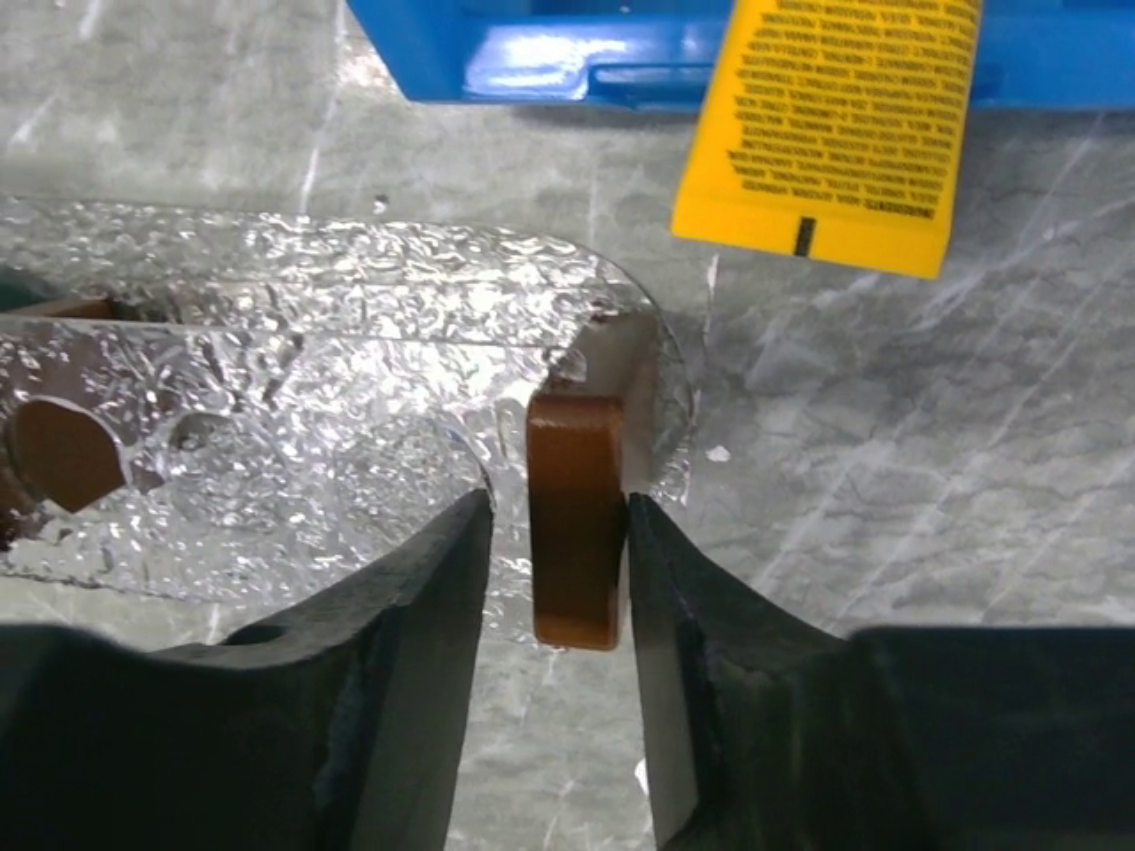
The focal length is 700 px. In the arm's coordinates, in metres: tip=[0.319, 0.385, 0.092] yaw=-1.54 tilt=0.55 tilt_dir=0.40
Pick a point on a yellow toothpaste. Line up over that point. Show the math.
Yellow toothpaste: at (825, 155)
Going straight down, the gripper lands at: (555, 508)
Offset right in the image ≈ 0.047 m
Offset up in the image ≈ 0.071 m
Image right, in the arm's axes = (cos(yaw), sin(yaw)) = (cos(-1.54), sin(-1.54)) = (0.031, -1.000)
Image up, in the arm's axes = (-sin(yaw), cos(yaw)) = (1.000, 0.031)
Move = offset right × image right + offset up × image up = 0.047 × (0.031, -1.000) + 0.071 × (1.000, 0.031) = (0.072, -0.045) m
Target = tip + move = (0.319, 0.385) + (0.072, -0.045) = (0.391, 0.340) m
Length of the move = √(0.072² + (-0.045)²) = 0.085 m
Already lined up (within 0.02 m)? 0.085 ≥ 0.02, so no
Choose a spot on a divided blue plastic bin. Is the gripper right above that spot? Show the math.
Divided blue plastic bin: at (641, 54)
Going straight down, the gripper lands at: (555, 508)
Offset right in the image ≈ 0.014 m
Offset up in the image ≈ 0.089 m
Image right, in the arm's axes = (cos(yaw), sin(yaw)) = (cos(-1.54), sin(-1.54)) = (0.031, -1.000)
Image up, in the arm's axes = (-sin(yaw), cos(yaw)) = (1.000, 0.031)
Move = offset right × image right + offset up × image up = 0.014 × (0.031, -1.000) + 0.089 × (1.000, 0.031) = (0.089, -0.011) m
Target = tip + move = (0.319, 0.385) + (0.089, -0.011) = (0.408, 0.374) m
Length of the move = √(0.089² + (-0.011)²) = 0.090 m
Lined up (within 0.02 m)? 0.090 ≥ 0.02, so no
